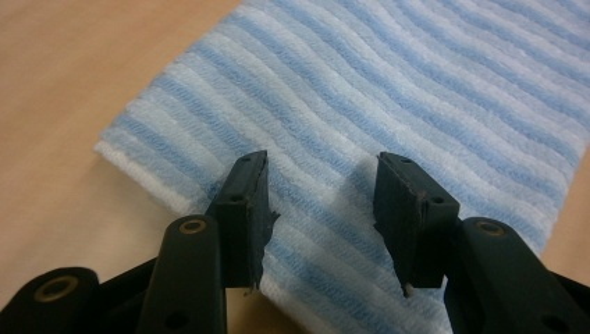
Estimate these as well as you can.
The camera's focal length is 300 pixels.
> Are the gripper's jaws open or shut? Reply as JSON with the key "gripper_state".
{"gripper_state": "open"}
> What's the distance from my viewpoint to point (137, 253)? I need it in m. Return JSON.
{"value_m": 0.111}
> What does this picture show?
A blue and white striped towel lies on a light brown wood-like surface, with the two black jaws of a gripper in front of it.
